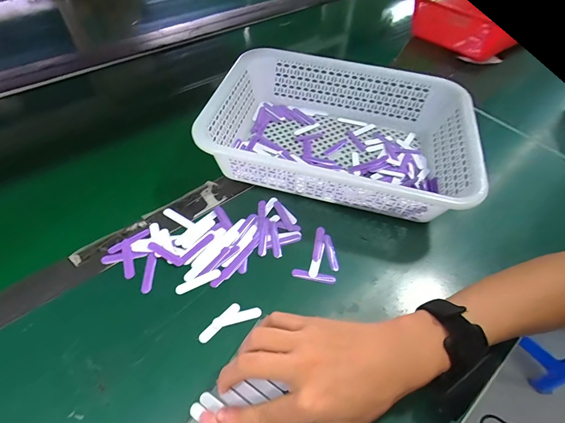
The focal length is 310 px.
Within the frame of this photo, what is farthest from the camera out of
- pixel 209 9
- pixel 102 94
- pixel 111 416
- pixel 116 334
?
pixel 209 9

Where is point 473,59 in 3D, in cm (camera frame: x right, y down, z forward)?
(49.1, -39.3, 80.3)

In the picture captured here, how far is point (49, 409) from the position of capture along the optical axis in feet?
0.913

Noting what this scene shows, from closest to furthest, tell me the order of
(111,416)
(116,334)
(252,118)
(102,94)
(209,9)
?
1. (111,416)
2. (116,334)
3. (252,118)
4. (102,94)
5. (209,9)

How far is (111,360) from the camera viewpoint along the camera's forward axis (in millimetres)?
302

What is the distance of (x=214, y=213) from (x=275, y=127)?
20.2 centimetres

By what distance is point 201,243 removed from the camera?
1.258 ft

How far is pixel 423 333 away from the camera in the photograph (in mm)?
266

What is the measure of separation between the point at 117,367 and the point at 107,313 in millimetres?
57

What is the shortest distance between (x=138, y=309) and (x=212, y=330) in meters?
0.084

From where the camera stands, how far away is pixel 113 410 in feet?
0.916

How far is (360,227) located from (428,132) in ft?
0.789

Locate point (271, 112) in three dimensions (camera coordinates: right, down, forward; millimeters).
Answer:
(-19, -177, 552)

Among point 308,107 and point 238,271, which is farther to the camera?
point 308,107

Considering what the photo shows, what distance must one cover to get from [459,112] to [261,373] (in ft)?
1.532

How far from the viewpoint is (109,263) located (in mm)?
363

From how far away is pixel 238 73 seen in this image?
0.485 m

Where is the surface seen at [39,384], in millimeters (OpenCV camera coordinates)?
(-226, 161, 289)

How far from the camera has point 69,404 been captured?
281mm

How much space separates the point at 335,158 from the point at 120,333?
14.57 inches

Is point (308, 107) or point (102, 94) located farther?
point (102, 94)

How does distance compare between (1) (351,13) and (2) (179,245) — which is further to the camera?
(1) (351,13)

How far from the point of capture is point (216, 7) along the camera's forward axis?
4.761ft
